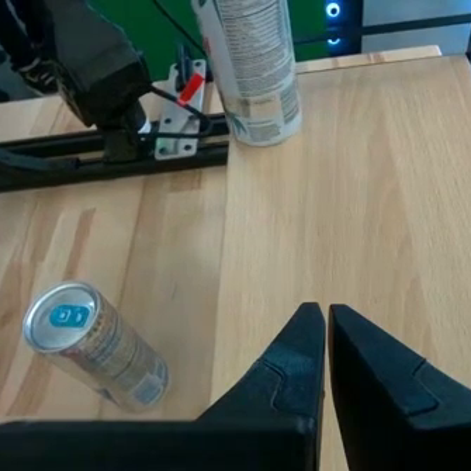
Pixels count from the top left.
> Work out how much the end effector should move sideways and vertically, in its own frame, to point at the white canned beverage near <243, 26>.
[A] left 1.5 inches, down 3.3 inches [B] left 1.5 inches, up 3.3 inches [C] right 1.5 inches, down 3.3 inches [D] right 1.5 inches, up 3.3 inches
B
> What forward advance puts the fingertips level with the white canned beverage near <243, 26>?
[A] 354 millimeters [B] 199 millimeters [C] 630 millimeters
B
